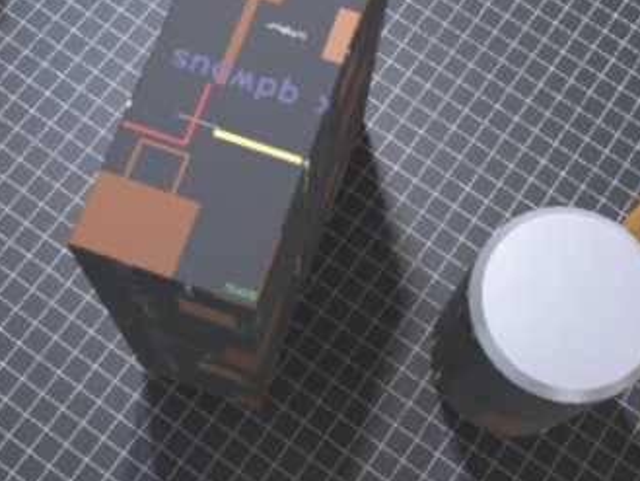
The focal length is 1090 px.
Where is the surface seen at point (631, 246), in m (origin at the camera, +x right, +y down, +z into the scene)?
(0.116, 0.002, 0.405)

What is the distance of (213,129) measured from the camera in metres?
0.32

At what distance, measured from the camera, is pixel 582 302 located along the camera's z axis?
1.306ft

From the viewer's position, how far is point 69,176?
0.52 m

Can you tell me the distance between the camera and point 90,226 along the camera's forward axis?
12.05 inches

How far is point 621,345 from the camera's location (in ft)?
1.29

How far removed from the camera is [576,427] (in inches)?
19.51

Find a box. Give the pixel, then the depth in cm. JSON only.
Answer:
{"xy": [246, 115], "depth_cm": 31.8}

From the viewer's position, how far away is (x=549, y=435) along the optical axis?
1.621 feet

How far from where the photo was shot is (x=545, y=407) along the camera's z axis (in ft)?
1.34
